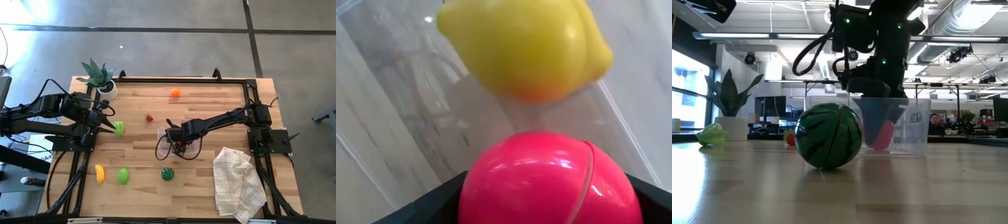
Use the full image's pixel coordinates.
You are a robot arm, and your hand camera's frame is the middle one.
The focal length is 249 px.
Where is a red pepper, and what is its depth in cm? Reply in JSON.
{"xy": [550, 203], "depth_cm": 6.4}
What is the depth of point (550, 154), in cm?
7.1
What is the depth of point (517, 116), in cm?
12.0
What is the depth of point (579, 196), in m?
0.065
